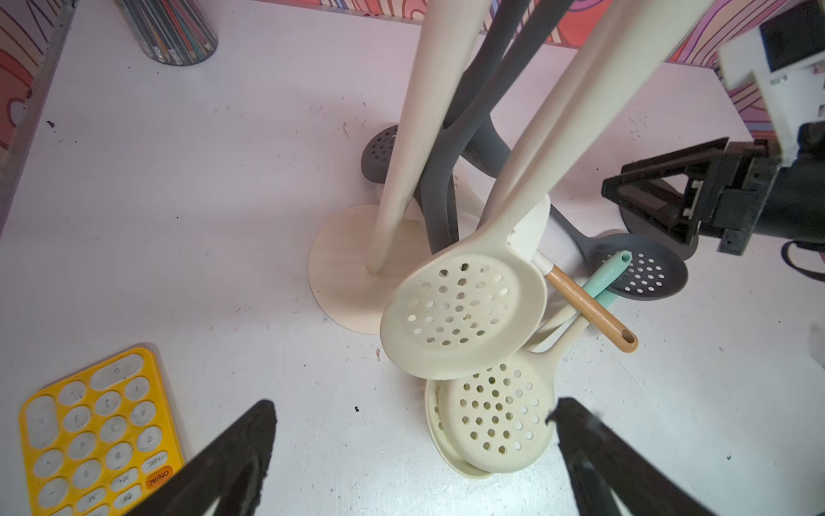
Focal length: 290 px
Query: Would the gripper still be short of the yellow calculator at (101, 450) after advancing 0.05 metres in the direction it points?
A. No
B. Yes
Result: B.
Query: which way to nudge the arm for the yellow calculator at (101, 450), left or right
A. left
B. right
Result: A.
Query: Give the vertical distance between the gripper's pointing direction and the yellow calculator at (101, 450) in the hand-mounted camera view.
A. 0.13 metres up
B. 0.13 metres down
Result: B.
